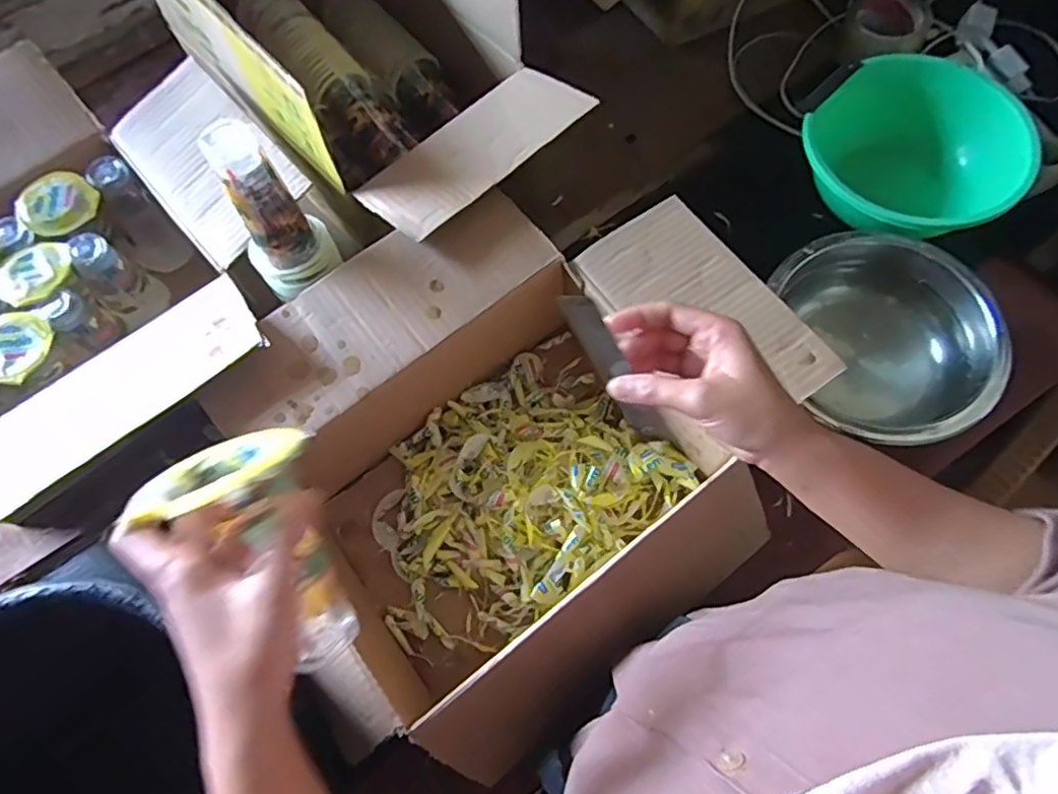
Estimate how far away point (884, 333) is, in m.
0.586
